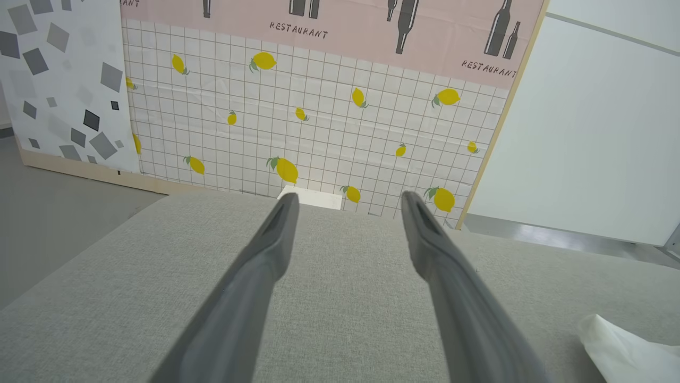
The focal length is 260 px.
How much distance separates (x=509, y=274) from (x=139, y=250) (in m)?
0.468

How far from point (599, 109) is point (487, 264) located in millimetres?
1032

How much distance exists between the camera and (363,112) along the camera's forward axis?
0.836m

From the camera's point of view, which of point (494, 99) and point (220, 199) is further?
point (494, 99)

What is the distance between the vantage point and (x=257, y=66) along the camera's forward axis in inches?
31.61

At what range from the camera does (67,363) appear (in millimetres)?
180

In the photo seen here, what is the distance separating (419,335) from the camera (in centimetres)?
24.3

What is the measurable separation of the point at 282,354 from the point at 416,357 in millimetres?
115

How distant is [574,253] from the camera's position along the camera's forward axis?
1.444 feet

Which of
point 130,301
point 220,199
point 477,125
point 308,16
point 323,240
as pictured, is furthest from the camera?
point 477,125

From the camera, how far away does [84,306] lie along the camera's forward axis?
0.225m

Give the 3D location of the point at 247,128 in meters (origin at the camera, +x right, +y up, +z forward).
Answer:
(-0.300, 0.177, 0.884)

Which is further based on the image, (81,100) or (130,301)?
(81,100)

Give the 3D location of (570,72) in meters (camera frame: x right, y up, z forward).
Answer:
(0.830, 0.386, 0.892)

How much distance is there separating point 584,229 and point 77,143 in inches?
83.30

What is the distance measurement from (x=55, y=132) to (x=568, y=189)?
2036 millimetres

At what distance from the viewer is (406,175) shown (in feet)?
2.975

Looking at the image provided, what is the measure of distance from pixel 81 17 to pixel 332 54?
31.28 inches

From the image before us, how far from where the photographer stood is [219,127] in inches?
35.04

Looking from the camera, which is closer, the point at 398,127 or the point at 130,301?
the point at 130,301

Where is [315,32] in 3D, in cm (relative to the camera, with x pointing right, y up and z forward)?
(-6.2, 43.2, 75.5)

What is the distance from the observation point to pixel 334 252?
33.6 cm

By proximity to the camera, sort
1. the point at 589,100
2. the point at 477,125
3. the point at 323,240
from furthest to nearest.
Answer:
the point at 589,100
the point at 477,125
the point at 323,240
